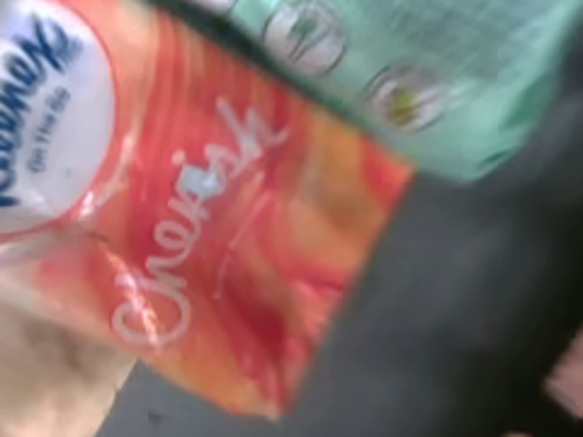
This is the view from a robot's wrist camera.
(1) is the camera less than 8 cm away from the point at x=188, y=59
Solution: Nope
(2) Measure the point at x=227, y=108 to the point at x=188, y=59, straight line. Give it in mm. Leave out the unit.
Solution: 9
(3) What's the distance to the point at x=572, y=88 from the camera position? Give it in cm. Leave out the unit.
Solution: 15.9
